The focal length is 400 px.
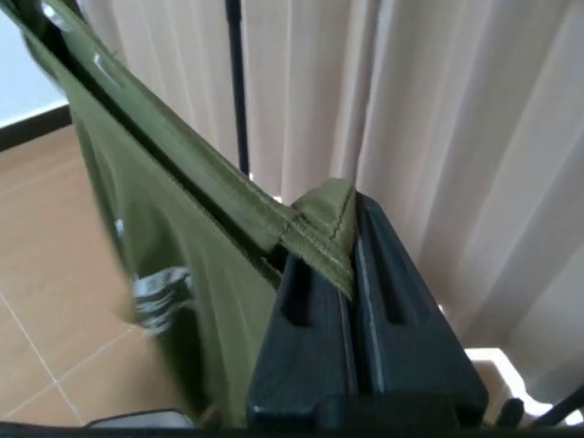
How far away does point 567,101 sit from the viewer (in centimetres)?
53.4

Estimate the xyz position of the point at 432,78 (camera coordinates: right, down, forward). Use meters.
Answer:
(0.240, -0.239, 0.662)

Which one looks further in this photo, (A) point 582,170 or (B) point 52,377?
(B) point 52,377

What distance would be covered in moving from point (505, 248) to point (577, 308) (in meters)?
0.167

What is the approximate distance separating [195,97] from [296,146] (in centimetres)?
40.0

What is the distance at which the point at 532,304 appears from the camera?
790 mm

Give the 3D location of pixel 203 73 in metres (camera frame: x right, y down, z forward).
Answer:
(-0.240, -0.398, 1.094)

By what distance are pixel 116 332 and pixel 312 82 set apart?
32.70 inches

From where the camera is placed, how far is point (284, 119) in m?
0.977

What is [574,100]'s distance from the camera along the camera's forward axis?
0.528 meters

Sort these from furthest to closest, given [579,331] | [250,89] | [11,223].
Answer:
1. [11,223]
2. [250,89]
3. [579,331]

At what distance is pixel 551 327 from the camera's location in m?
0.781

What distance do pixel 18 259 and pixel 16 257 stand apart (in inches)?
0.67

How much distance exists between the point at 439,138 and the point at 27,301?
1224mm

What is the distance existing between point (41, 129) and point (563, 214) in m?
1.904

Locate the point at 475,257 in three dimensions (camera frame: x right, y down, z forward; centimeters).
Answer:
(38.7, 8.1, 81.9)

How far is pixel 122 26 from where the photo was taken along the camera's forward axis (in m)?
1.268

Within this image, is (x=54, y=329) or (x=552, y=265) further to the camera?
(x=54, y=329)

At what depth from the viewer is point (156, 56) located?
123.1 centimetres

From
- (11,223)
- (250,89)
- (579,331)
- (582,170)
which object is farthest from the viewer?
(11,223)

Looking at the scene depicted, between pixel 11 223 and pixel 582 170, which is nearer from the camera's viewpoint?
pixel 582 170

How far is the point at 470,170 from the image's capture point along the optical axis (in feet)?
2.353

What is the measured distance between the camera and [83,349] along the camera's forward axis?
1.067m
